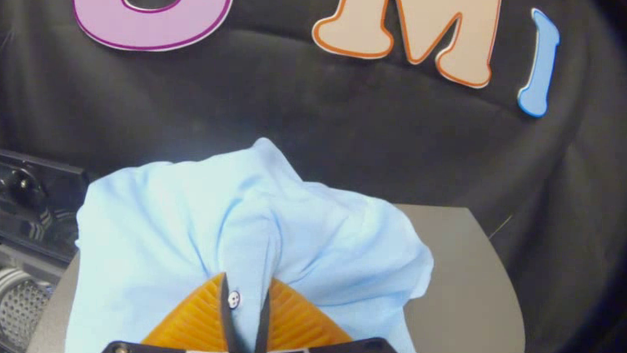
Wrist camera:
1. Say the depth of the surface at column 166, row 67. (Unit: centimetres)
about 29.7 centimetres
